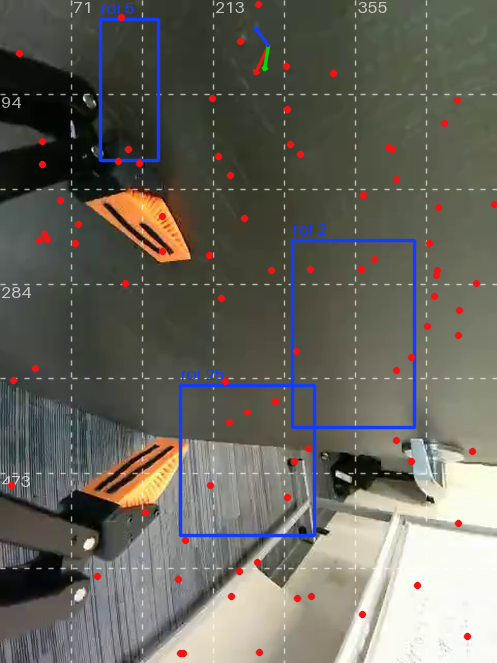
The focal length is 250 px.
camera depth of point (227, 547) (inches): 50
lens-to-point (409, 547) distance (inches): 46
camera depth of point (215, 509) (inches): 50
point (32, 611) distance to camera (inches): 3
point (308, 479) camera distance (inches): 79
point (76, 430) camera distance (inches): 35
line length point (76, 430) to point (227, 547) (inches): 39
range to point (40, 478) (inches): 31
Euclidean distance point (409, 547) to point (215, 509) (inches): 38
